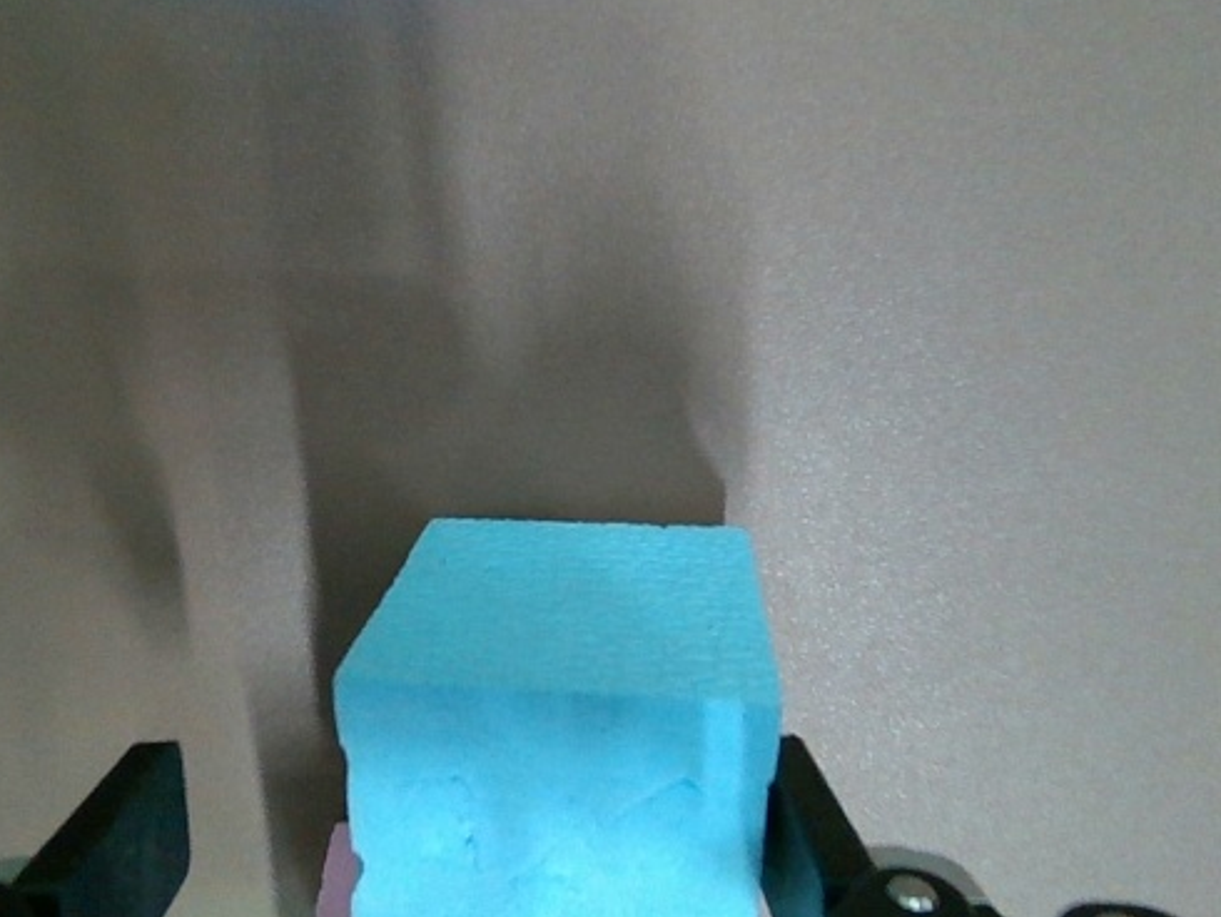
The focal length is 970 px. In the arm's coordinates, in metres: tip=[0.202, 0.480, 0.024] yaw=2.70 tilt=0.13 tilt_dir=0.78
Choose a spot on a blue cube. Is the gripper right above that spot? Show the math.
Blue cube: pixel (554, 801)
Going straight down, the gripper lands at: (469, 753)
Error right in the picture ≈ 0.015 m
Error up in the picture ≈ 0.014 m (measured in the arm's xy plane; from this camera angle, the point appears below the landing spot)
Picture right, in the arm's axes = (cos(yaw), sin(yaw)) = (cos(2.70), sin(2.70)) = (-0.904, 0.427)
Picture up, in the arm's axes = (-sin(yaw), cos(yaw)) = (-0.427, -0.904)
Move = error right × picture right + error up × picture up = 0.015 × (-0.904, 0.427) + 0.014 × (-0.427, -0.904) = (-0.020, -0.006) m
Goal = tip + move = (0.202, 0.480) + (-0.020, -0.006) = (0.182, 0.474) m
Length of the move = √((-0.020)² + (-0.006)²) = 0.021 m
Lined up (within 0.02 m)? 0.021 ≥ 0.02, so no
